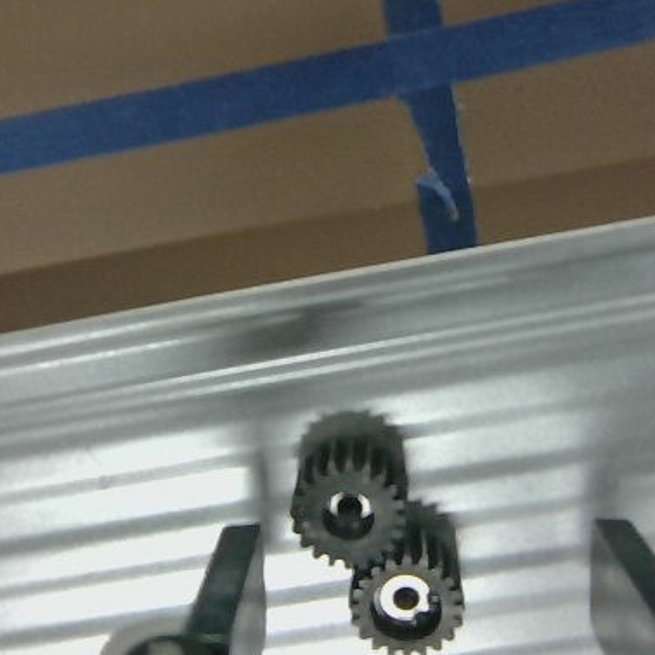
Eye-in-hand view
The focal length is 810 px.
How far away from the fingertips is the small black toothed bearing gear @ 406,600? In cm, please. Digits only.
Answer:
1.0
